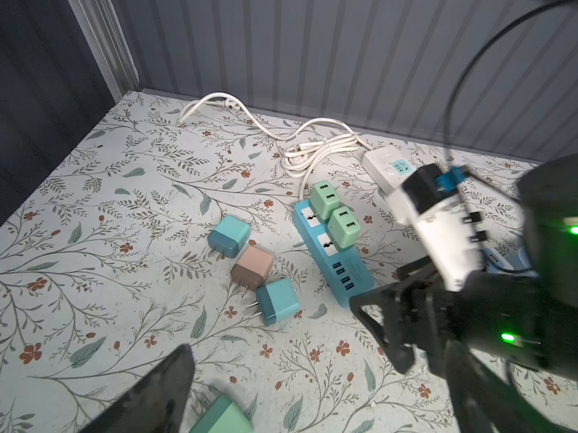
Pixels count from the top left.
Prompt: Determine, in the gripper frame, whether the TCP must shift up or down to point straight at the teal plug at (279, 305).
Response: down

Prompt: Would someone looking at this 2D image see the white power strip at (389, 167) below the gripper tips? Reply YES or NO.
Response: NO

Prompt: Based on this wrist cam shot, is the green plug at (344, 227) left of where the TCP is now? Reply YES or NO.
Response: NO

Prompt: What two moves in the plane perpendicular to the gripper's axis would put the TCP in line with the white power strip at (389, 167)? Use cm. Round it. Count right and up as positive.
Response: (14, -5)

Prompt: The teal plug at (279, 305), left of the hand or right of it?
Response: left

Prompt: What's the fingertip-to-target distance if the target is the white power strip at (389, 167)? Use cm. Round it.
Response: 43

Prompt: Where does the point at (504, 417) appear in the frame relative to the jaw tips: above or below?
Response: below

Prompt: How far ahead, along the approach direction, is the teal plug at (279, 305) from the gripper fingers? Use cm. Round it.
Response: 17

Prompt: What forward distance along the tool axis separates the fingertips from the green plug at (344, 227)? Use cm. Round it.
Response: 22

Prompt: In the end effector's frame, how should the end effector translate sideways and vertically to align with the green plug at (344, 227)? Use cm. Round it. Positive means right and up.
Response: (4, -7)

